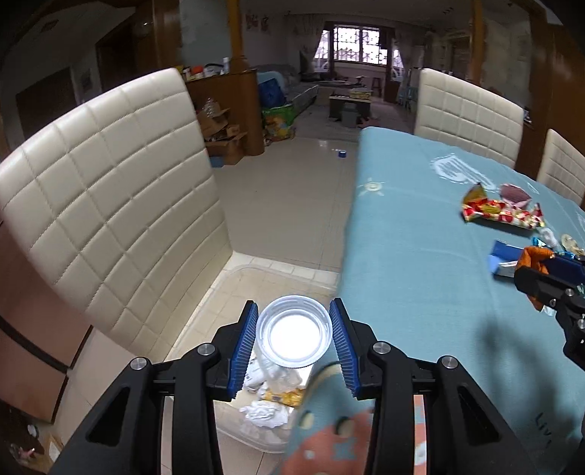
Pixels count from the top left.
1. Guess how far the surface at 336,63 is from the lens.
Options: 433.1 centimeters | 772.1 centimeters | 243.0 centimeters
433.1 centimeters
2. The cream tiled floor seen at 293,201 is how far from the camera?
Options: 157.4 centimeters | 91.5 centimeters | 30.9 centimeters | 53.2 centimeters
157.4 centimeters
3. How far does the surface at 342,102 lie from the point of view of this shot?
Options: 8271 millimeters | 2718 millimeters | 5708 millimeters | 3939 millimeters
2718 millimeters
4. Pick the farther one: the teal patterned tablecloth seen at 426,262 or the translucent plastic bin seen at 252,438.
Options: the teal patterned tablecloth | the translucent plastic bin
the translucent plastic bin
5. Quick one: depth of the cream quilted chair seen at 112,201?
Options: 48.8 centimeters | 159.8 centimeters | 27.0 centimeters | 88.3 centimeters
27.0 centimeters
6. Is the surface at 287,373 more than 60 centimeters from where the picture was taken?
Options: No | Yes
No
